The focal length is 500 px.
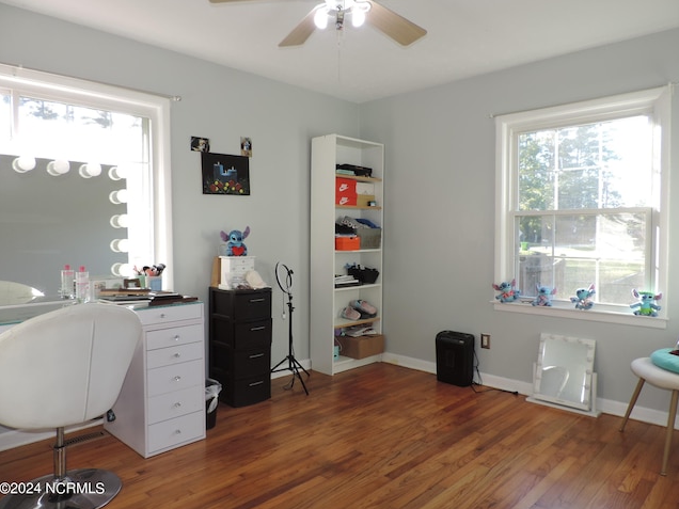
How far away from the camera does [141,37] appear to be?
10.9 ft

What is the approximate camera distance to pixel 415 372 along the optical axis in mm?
4475

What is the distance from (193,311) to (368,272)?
6.89 ft

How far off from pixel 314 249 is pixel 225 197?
0.98 metres

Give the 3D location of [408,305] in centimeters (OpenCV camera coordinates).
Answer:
(65, 48, 465)

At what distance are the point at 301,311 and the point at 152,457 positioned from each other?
2.00m

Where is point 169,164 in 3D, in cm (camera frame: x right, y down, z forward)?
(-122, -64, 354)

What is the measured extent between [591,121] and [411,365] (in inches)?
99.9

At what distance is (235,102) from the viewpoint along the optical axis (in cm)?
397

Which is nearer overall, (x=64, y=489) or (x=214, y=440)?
(x=64, y=489)

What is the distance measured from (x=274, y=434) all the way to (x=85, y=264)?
5.42 feet

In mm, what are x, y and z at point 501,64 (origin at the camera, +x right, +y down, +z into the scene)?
(1257, -1477, 3851)

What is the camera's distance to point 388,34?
2470mm

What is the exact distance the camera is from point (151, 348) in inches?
108

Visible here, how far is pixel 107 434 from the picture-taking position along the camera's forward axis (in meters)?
3.09

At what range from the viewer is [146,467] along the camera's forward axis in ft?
8.63

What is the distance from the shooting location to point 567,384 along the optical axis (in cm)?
360

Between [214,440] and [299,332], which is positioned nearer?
[214,440]

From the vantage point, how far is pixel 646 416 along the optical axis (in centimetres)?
329

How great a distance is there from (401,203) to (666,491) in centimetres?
297

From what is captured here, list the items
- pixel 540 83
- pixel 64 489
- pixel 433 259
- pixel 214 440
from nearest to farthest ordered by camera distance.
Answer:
pixel 64 489 → pixel 214 440 → pixel 540 83 → pixel 433 259

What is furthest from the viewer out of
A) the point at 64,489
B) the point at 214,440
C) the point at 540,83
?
the point at 540,83

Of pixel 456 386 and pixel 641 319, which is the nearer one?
pixel 641 319
